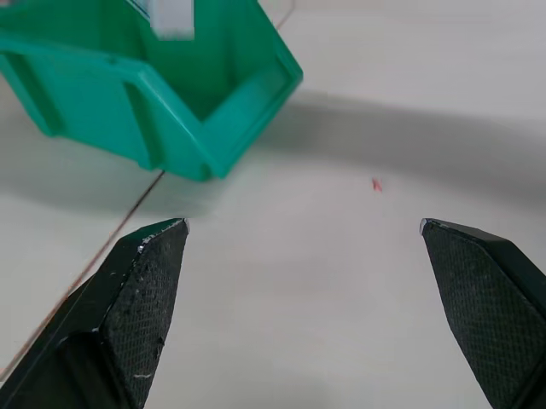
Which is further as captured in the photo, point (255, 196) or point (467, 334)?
point (255, 196)

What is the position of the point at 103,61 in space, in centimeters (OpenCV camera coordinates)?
(-8.1, -6.9, 15.9)

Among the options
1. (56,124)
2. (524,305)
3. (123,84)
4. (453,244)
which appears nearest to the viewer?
(524,305)

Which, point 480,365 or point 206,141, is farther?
point 206,141

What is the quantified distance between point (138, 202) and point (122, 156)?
0.045 meters

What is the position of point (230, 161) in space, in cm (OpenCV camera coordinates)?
(-2.3, -2.4, 18.1)

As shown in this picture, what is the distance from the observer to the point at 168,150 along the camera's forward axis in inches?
7.39

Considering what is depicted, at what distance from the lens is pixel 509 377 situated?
0.213ft

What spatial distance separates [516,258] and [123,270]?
0.262 feet

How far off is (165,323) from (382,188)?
161 millimetres

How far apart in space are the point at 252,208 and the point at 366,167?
0.080 meters

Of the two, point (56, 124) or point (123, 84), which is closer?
point (123, 84)

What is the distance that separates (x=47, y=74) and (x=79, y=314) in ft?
0.617

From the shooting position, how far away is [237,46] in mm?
229

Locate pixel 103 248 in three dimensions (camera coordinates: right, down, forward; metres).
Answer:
(-0.092, 0.023, 0.183)

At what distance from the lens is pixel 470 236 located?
7.9 centimetres

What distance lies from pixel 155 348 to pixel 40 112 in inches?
8.07

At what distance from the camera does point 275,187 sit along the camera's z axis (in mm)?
208

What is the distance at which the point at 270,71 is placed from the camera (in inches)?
8.66

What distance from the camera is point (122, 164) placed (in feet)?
0.737

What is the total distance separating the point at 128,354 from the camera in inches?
2.47

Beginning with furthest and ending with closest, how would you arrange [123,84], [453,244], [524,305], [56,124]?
[56,124] > [123,84] > [453,244] > [524,305]

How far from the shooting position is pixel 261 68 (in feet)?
0.729
